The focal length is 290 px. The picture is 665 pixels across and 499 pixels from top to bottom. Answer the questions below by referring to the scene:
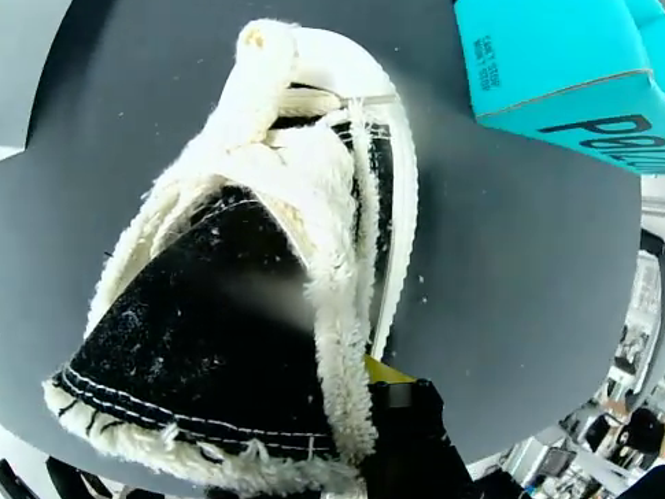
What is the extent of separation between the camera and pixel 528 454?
44.13 inches

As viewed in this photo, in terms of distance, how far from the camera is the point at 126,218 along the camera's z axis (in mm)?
170

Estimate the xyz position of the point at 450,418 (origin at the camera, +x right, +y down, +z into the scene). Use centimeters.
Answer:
(11.8, 17.3, 24.1)

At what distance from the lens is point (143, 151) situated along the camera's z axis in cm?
16.6

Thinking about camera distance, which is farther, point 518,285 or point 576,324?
point 576,324

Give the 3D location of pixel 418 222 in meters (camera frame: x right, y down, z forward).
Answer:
(0.062, -0.020, 0.203)

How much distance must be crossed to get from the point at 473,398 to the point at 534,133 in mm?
261

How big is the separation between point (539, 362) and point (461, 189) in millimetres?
232

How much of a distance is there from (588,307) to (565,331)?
0.057 meters

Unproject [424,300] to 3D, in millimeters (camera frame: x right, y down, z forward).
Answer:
(71, 40, 213)

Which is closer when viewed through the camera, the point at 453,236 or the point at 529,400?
the point at 453,236

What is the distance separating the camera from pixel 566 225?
0.231 meters

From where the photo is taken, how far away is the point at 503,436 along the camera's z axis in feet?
0.884

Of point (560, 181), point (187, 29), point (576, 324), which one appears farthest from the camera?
point (576, 324)

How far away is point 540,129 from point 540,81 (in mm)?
74

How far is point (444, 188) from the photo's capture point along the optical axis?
7.98 inches

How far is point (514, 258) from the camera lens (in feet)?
0.731

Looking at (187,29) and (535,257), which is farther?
(535,257)

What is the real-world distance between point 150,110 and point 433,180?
216 millimetres

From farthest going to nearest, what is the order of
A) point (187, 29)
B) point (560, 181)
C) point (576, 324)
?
point (576, 324)
point (560, 181)
point (187, 29)

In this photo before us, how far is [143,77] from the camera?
6.11 inches

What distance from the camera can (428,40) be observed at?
182 mm

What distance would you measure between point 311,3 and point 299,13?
15mm
